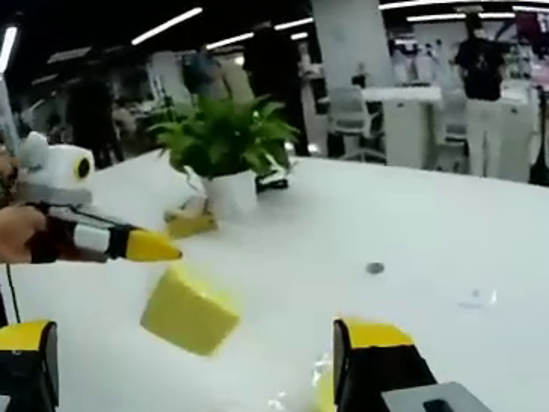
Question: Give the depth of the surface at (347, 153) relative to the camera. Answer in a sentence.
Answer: The z-distance from the camera to the surface at (347, 153) is 375.4 centimeters.

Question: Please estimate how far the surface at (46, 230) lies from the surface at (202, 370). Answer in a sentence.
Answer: The 3D distance between the surface at (46, 230) and the surface at (202, 370) comes to 29.0 centimeters.

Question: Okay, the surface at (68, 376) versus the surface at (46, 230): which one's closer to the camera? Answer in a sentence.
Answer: Between the surface at (68, 376) and the surface at (46, 230), the one that comes first in depth is the surface at (46, 230).

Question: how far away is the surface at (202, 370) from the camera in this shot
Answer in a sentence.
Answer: From the viewpoint of this photo, the surface at (202, 370) is 40.6 centimeters away.

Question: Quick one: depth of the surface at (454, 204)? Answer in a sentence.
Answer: In this image, the depth of the surface at (454, 204) is roughly 77.0 centimeters.

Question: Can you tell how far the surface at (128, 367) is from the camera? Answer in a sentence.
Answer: The range from the camera to the surface at (128, 367) is 40.3 centimeters.

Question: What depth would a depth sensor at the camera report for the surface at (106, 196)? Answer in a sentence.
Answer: Measured from the camera, the surface at (106, 196) is 119.4 centimeters away.

